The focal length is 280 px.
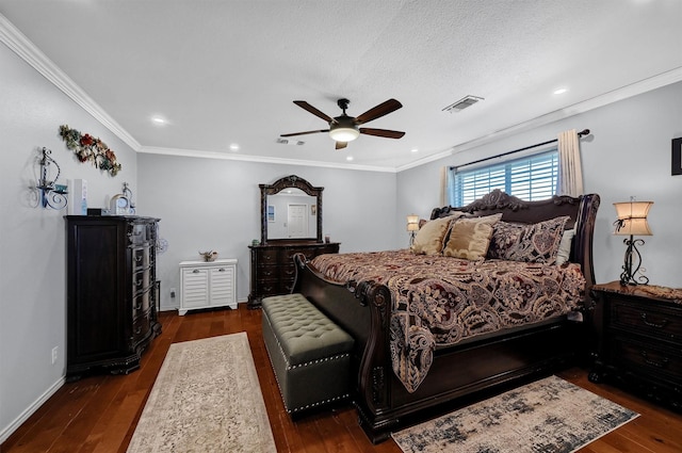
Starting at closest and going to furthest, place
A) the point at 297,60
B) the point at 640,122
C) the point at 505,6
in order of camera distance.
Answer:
the point at 505,6 → the point at 297,60 → the point at 640,122

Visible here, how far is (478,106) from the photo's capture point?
314 centimetres

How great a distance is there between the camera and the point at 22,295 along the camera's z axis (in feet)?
6.63

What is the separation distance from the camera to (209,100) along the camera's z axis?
9.69 feet

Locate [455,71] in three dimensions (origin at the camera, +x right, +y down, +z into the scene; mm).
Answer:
(998, -1347, 2445)

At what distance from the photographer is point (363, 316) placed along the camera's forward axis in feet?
6.48

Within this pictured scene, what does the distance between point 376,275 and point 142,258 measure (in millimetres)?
2651

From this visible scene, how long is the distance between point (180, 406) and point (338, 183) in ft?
15.1

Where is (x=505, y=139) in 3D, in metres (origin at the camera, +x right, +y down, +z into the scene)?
(2.34, -1.24, 4.00)

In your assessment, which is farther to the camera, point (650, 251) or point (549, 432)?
point (650, 251)

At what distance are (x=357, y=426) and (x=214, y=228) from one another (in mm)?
4127

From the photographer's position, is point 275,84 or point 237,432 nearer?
point 237,432

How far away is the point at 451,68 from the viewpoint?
2.39 m

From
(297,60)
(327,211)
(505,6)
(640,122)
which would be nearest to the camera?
(505,6)

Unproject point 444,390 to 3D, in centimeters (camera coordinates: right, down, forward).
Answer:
(74, 117, 199)

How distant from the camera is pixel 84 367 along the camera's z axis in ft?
8.30

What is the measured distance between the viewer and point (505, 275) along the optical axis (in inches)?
88.6

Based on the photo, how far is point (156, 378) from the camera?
2.52 meters

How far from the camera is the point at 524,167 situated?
12.4 ft

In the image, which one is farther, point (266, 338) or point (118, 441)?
point (266, 338)

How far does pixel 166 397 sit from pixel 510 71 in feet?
12.9

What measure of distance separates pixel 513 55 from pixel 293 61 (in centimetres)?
174

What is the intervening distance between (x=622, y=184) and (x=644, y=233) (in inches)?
31.5
